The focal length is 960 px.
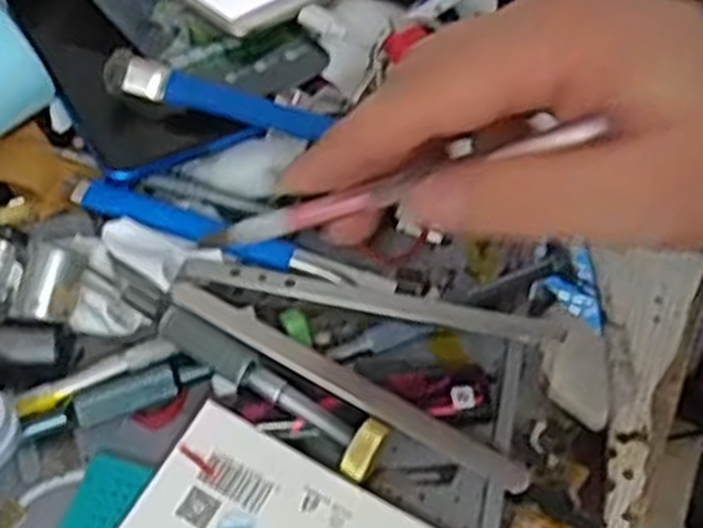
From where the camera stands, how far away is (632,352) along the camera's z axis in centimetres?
36.2

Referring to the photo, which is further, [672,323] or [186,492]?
[672,323]

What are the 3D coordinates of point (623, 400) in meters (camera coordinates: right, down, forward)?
(0.090, 0.044, 0.346)

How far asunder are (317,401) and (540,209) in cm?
10.1

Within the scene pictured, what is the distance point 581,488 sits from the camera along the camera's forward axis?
12.74 inches

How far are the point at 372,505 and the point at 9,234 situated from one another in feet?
0.49

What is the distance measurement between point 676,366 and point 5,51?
0.27 m

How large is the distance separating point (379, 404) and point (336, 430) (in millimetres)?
16

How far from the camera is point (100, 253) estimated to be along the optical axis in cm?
34.1

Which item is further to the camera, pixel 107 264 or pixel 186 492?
pixel 107 264

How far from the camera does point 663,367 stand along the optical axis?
358 mm

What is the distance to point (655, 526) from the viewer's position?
0.54 metres

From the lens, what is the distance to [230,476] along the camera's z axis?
0.987ft

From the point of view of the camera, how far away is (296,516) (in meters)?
0.30

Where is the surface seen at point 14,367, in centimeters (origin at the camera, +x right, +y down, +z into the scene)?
(-11.5, 3.6, 32.4)

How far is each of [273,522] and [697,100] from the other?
16.5 cm

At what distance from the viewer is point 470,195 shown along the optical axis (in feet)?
0.86

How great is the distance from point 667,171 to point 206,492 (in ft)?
0.52

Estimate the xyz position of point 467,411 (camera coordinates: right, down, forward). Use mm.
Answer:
(36, 46, 322)

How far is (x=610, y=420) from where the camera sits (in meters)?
0.34
